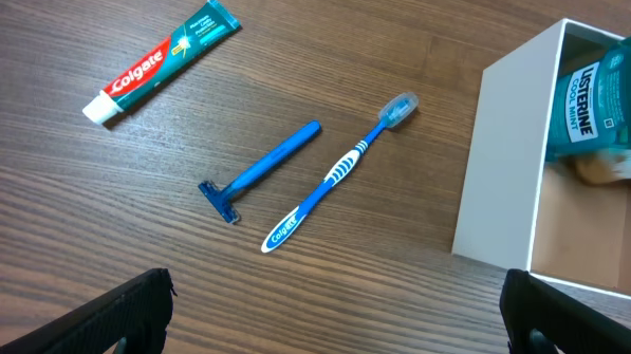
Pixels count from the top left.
Query: Along the gripper's pointing direction, would the teal mouthwash bottle lie beyond a 0.3 metres advance?
Result: Nope.
Query: does the teal toothpaste tube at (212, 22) fall within 0.13 metres of gripper tips
Result: Nope.
Query: Which way to the blue-and-white toothbrush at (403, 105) from the tool tip, left or right? Answer in a sentence.
Result: In this image, the blue-and-white toothbrush sits on the gripper's right.
Query: Calculate the end-effector-frame translation, excluding approach, that aligns the gripper with the teal mouthwash bottle. Answer in a sentence.
Result: Getting the TCP in line with the teal mouthwash bottle takes 0.171 metres right and 0.013 metres up.
